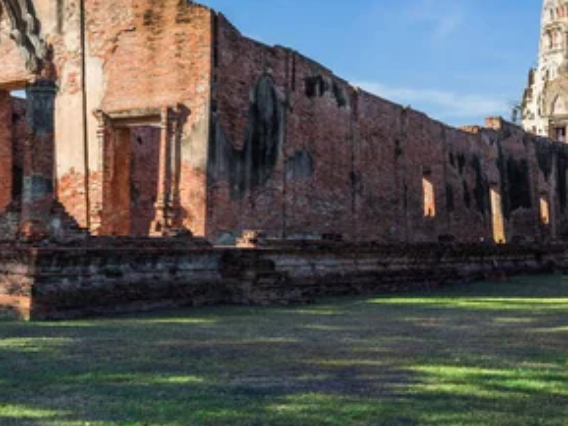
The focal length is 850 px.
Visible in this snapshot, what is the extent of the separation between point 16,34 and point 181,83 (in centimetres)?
392

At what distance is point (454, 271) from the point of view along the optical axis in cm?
1636

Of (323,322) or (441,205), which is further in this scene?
(441,205)

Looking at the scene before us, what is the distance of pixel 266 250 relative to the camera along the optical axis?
10823 mm

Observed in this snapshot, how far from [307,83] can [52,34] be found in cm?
471

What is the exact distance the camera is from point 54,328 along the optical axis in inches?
273

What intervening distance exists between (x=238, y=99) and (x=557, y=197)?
61.0 feet

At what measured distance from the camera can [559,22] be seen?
61.9m

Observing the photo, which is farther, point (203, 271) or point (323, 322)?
point (203, 271)

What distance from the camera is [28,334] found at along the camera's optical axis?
6.48m

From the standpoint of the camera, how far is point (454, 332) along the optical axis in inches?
291

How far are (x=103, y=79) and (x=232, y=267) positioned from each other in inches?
199

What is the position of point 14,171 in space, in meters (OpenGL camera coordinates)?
(-5.79, 0.88, -17.90)

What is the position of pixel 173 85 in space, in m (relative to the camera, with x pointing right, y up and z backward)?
(-1.71, 1.98, -13.08)

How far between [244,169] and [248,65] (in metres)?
1.71

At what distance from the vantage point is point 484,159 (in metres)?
24.3

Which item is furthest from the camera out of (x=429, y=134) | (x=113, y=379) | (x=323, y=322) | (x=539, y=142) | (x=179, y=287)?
(x=539, y=142)

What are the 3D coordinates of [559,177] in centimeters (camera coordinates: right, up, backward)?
(917, 123, -2981)

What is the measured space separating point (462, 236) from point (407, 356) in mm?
17348

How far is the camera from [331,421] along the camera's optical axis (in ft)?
12.4

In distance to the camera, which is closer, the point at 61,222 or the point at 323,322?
the point at 323,322

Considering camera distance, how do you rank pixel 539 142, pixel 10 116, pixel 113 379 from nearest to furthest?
pixel 113 379, pixel 10 116, pixel 539 142

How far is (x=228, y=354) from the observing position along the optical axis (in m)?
5.68
